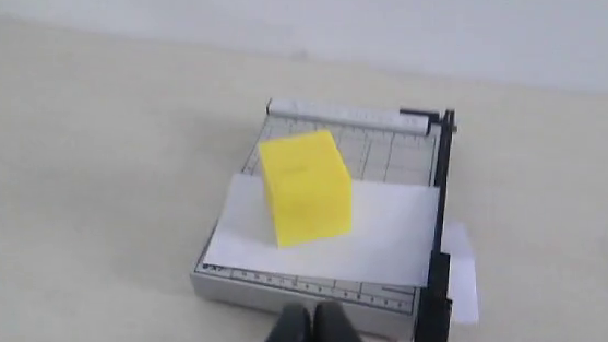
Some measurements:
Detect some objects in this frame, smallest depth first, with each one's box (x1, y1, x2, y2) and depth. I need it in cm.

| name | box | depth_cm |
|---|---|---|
| yellow cube | [259, 130, 351, 247] | 40.1 |
| white paper | [203, 174, 438, 286] | 43.7 |
| black bar | [432, 111, 454, 253] | 47.5 |
| white paper | [441, 222, 479, 323] | 47.9 |

